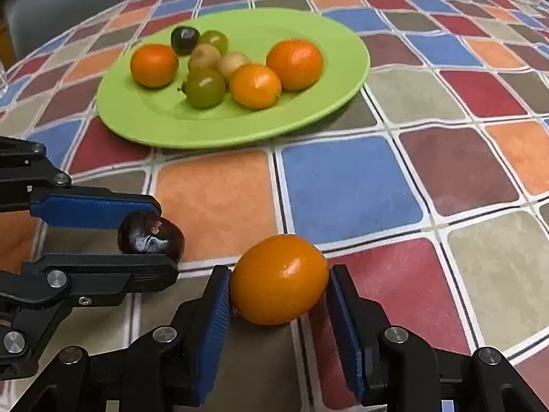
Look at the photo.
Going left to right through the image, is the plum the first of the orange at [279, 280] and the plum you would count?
yes
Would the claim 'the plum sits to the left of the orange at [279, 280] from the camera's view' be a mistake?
no
